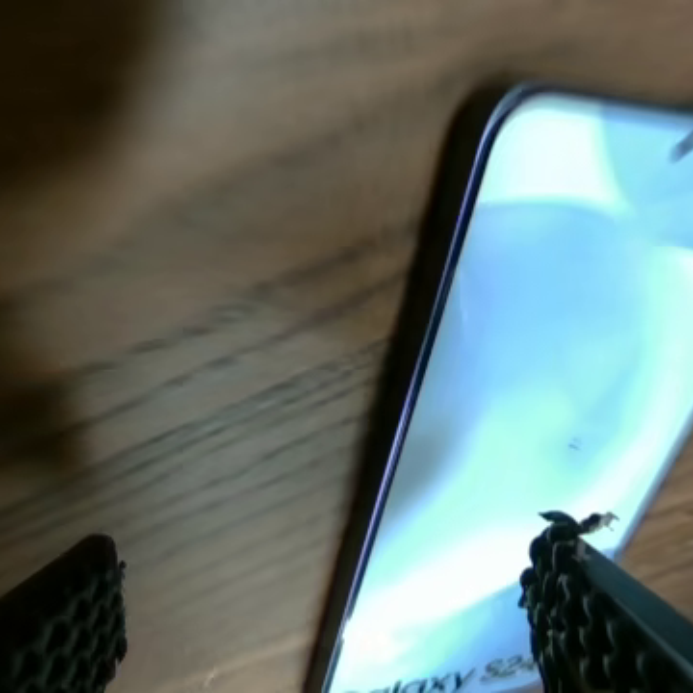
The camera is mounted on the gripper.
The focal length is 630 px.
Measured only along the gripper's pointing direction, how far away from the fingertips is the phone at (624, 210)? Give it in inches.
1 in
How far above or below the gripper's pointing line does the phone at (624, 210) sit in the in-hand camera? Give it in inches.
up by 2 in
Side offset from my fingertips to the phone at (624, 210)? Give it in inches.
right by 2 in
